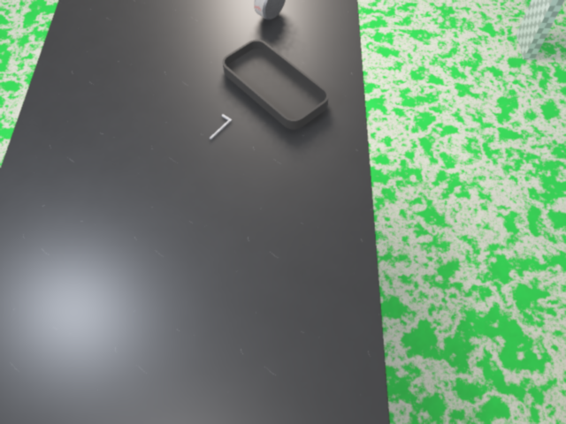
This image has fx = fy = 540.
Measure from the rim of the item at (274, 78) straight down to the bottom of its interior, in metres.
0.02
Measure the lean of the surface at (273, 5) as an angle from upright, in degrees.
0
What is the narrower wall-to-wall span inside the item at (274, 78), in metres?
0.11
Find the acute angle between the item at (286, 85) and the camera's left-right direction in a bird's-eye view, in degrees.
48
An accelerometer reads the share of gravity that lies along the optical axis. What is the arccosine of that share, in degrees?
31
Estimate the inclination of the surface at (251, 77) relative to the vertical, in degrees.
90
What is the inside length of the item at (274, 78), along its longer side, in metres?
0.24
